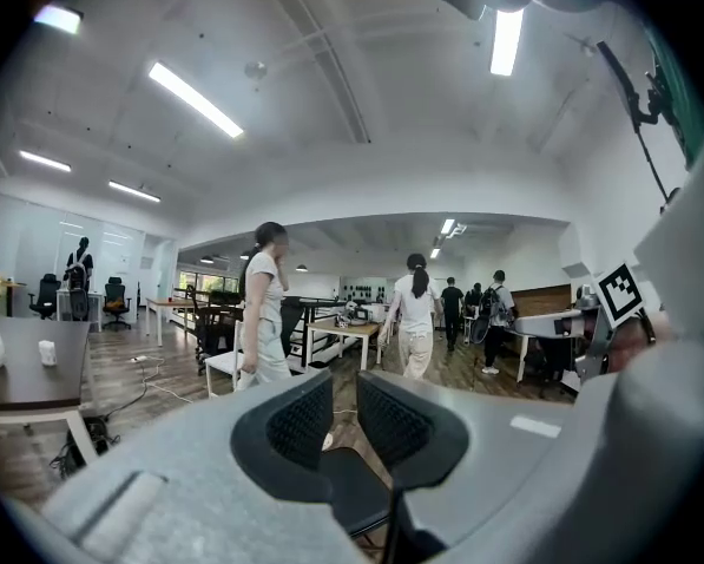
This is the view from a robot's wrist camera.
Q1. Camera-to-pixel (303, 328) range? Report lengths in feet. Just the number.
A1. 7.7

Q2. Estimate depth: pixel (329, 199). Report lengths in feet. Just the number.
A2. 8.0

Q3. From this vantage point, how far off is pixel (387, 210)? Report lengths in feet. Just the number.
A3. 7.0

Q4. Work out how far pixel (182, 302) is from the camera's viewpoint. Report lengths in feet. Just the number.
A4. 8.5

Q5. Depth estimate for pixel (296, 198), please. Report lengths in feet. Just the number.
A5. 8.6

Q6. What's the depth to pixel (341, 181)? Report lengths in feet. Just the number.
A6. 7.9

